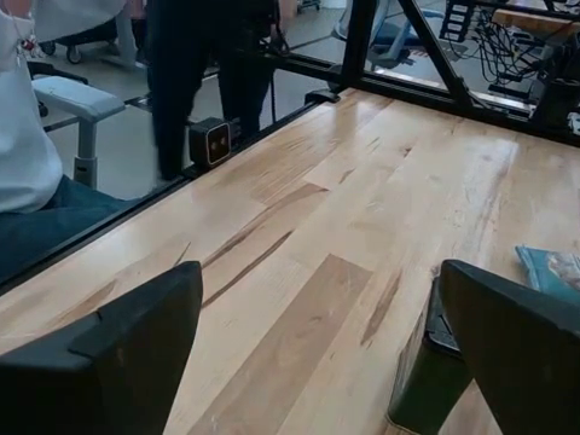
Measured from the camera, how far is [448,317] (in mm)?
104

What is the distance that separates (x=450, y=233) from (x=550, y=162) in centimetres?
30.2

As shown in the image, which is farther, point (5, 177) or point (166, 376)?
point (5, 177)

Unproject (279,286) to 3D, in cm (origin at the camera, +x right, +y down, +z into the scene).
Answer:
(-0.9, 6.2, 34.9)

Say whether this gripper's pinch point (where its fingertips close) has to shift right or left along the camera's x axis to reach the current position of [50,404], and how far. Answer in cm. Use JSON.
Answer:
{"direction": "left", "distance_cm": 3.9}

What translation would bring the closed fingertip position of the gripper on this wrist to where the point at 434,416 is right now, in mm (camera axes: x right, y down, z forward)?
(78, 101, 127)

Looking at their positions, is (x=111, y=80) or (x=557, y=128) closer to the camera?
(x=557, y=128)

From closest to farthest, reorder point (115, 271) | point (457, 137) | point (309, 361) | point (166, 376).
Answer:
point (166, 376), point (309, 361), point (115, 271), point (457, 137)

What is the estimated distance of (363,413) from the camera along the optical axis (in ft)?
0.858

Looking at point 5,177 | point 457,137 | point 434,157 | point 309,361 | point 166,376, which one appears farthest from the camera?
point 457,137

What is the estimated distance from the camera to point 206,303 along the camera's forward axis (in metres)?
0.326

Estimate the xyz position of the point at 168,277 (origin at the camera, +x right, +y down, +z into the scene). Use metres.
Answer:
(-0.028, 0.014, 0.091)

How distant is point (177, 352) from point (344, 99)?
2.425 ft

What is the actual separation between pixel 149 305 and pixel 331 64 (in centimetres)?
88.8

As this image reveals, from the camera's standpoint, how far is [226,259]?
0.372 metres

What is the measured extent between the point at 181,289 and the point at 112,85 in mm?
3529

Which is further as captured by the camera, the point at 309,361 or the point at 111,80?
the point at 111,80

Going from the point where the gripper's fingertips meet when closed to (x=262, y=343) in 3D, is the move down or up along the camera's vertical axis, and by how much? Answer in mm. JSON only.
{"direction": "down", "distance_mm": 78}

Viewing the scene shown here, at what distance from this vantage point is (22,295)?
1.035 ft

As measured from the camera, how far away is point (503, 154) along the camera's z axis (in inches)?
24.40

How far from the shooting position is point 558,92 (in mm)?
648

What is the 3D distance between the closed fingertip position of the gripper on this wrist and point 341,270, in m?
0.269

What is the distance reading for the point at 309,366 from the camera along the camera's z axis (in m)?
0.287

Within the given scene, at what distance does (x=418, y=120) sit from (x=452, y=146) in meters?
0.107

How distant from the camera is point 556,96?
65.1 cm

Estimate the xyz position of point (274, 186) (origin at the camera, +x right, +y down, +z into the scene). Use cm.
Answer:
(-1.9, -3.8, 48.6)

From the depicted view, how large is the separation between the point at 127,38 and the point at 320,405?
374.7cm
